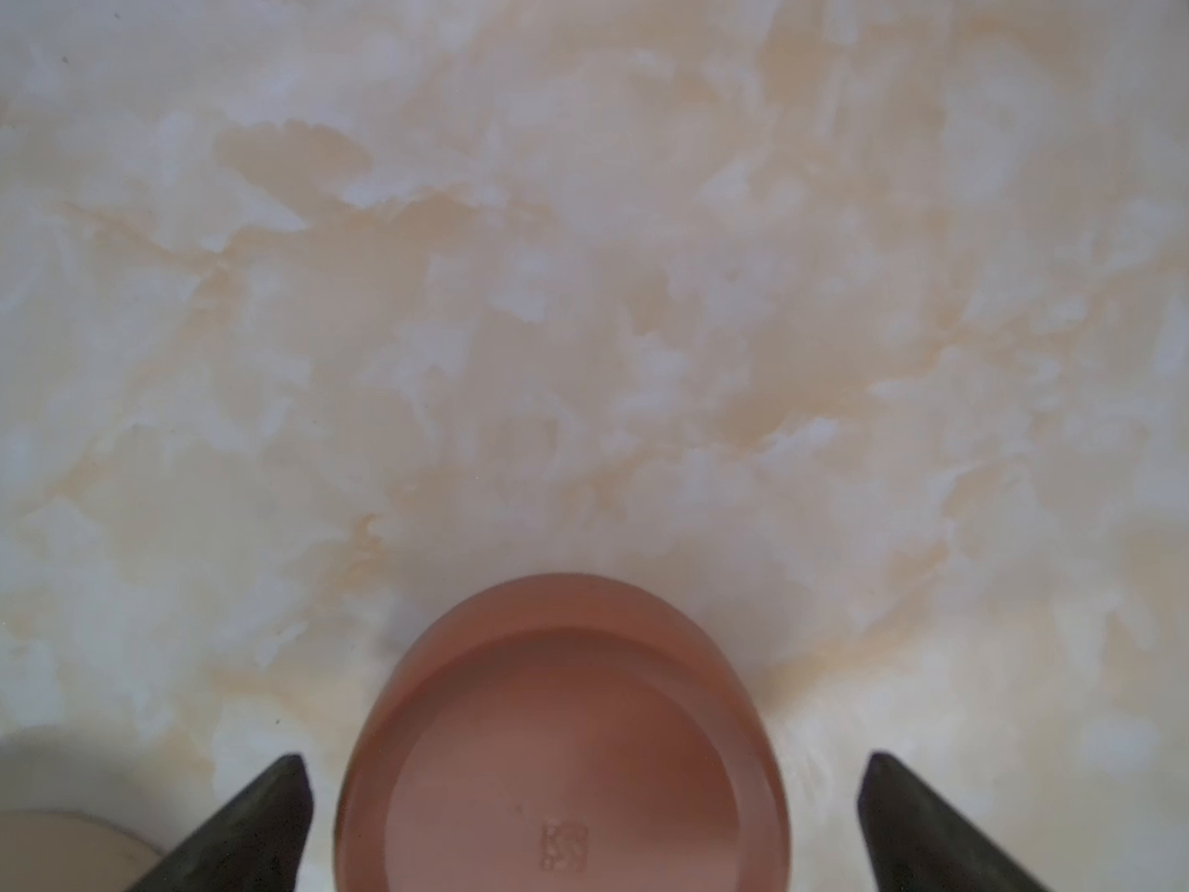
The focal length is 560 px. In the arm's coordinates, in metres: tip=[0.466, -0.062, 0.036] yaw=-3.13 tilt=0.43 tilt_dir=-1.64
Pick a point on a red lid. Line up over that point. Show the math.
Red lid: pixel (565, 831)
Going straight down, the gripper lands at: (586, 789)
Gap right in the image ≈ -0.004 m
Gap up in the image ≈ -0.008 m
Image right, in the arm's axes = (cos(yaw), sin(yaw)) = (cos(-3.13), sin(-3.13)) = (-1.000, -0.012)
Image up, in the arm's axes = (-sin(yaw), cos(yaw)) = (0.012, -1.000)
Move = gap right × image right + gap up × image up = -0.004 × (-1.000, -0.012) + (-0.008) × (0.012, -1.000) = (0.004, 0.008) m
Target = tip + move = (0.466, -0.062) + (0.004, 0.008) = (0.470, -0.054) m
Length of the move = √(0.004² + 0.008²) = 0.009 m
Lined up to begin with (within 0.02 m)? 0.009 < 0.02, so yes
